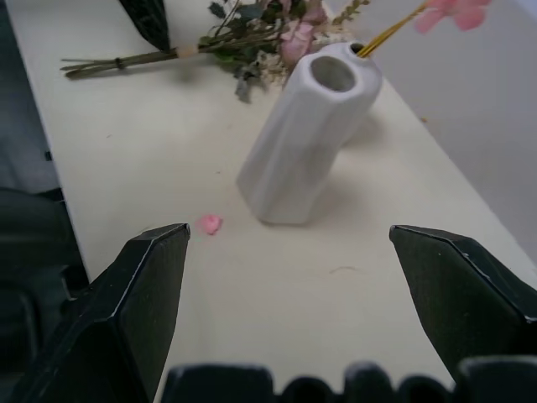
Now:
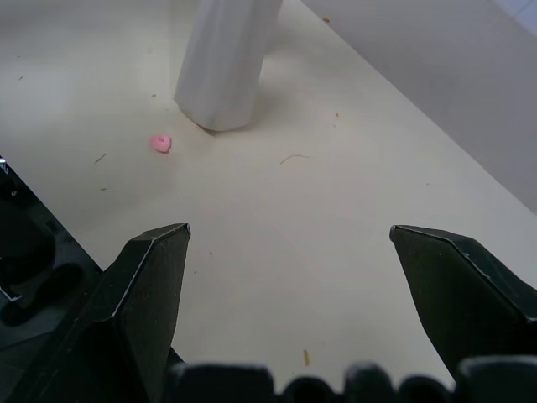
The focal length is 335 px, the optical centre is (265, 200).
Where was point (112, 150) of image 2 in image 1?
[163, 221]
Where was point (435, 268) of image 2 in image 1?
on the gripper
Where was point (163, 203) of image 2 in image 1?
[191, 288]
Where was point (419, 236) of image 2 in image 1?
on the gripper
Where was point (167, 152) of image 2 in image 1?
[213, 234]
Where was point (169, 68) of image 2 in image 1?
[242, 147]
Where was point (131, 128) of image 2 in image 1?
[187, 201]
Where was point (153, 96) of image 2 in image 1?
[219, 173]
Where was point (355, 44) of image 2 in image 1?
[451, 150]
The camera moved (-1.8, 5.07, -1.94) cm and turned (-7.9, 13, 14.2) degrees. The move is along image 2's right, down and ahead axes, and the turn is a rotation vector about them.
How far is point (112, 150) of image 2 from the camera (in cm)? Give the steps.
Same point in image 1: (163, 221)
Lens distortion: small
With the camera's turn undone = (163, 221) rotated by (7.9, -13, -14.2) degrees = (77, 212)
Shift in y = 212 - 150 = 62 px
Pixels from centre = 212 - 200 = 12 px
Depth = (focal length * move down - pixels from centre * move ahead) / shift = (335 * 5.07 - 12 * (-1.94)) / 62 = (1698.45 - (-23.28)) / 62 = 1721.73 / 62 = 27.8 cm
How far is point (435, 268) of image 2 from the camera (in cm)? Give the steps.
Same point in image 1: it moves with the camera, so can't triangulate
Depth: about 8.1 cm
